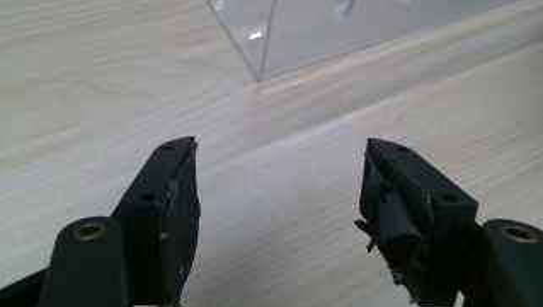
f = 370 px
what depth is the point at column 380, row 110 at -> In camera coordinates, the point at column 380, row 110 has a depth of 188 millimeters.
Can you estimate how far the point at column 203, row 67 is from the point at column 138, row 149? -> From the point at column 138, row 149 to the point at column 203, row 67 it is 56 millimeters.
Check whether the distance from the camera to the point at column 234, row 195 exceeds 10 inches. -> no
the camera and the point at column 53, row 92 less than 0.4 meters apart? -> yes
